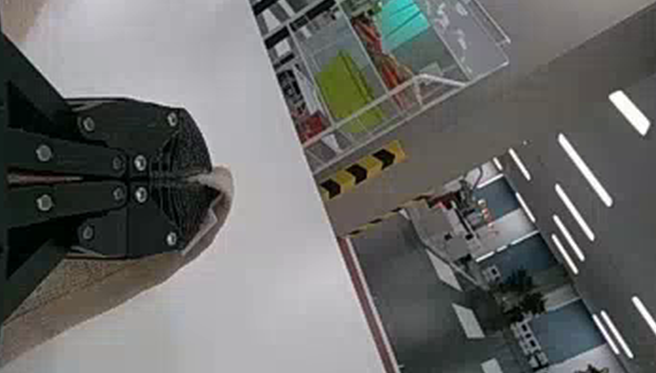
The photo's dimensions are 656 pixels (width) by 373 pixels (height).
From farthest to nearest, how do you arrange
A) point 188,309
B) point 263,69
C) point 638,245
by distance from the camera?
1. point 638,245
2. point 263,69
3. point 188,309

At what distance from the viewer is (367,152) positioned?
2.434m

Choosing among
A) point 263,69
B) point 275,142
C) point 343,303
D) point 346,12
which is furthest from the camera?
point 346,12

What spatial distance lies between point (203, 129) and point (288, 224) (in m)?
0.143

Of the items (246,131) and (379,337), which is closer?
(246,131)

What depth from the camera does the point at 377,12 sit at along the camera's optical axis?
2057 millimetres

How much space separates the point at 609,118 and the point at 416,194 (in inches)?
108.40

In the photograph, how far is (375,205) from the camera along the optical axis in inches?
114.15

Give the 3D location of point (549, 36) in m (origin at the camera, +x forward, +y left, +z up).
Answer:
(2.157, -1.215, 0.821)

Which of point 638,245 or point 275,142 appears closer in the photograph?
point 275,142

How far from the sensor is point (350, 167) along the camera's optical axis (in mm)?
2483

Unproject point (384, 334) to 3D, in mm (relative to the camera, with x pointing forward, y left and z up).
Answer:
(3027, -421, -1086)

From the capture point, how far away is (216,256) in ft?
1.095

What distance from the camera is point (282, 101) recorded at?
2.315 ft

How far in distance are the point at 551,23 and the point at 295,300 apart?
2.403 m

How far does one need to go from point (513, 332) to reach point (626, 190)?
7124 mm

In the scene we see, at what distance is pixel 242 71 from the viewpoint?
0.618m

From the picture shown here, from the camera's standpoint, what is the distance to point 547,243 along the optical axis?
32.658 ft

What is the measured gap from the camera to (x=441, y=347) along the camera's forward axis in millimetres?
4331

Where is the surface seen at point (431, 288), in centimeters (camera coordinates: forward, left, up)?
(553.3, -141.6, -138.5)

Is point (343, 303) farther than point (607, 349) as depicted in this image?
No

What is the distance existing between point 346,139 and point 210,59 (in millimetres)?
1471

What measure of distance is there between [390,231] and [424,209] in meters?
2.562
